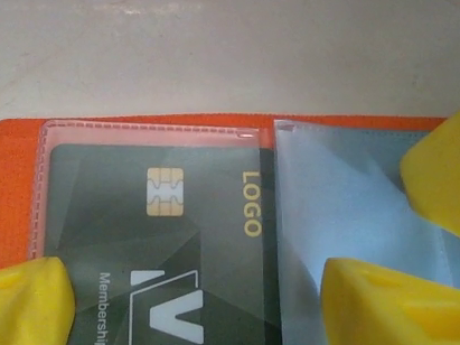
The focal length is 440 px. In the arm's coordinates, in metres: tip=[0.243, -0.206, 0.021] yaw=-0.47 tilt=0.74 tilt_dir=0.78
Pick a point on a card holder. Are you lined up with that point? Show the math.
Card holder: at (5, 175)
Going straight down, the gripper lands at: (180, 278)
Offset right in the picture ≈ -0.039 m
Offset up in the picture ≈ 0.023 m
Picture right, in the arm's axes = (cos(yaw), sin(yaw)) = (cos(-0.47), sin(-0.47)) = (0.892, -0.453)
Picture up, in the arm's axes = (-sin(yaw), cos(yaw)) = (0.453, 0.892)
Move = offset right × picture right + offset up × picture up = -0.039 × (0.892, -0.453) + 0.023 × (0.453, 0.892) = (-0.024, 0.038) m
New position = tip + move = (0.243, -0.206) + (-0.024, 0.038) = (0.219, -0.168) m
Distance to move = √((-0.024)² + 0.038²) = 0.045 m
Lined up (within 0.02 m)? 0.045 ≥ 0.02, so no
